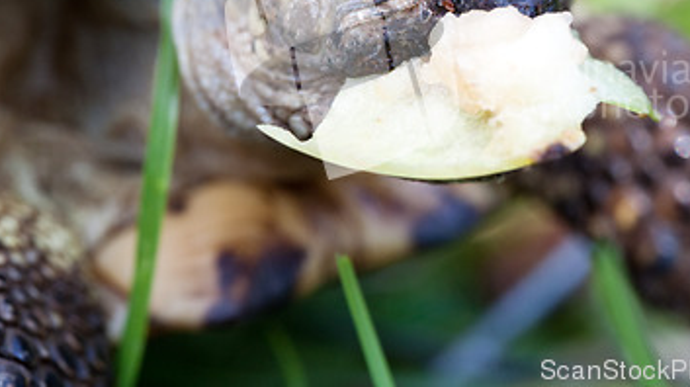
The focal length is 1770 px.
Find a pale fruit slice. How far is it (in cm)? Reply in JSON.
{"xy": [472, 102], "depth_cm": 13.8}
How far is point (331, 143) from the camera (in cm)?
14.3
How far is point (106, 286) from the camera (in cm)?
17.5
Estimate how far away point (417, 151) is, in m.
0.140
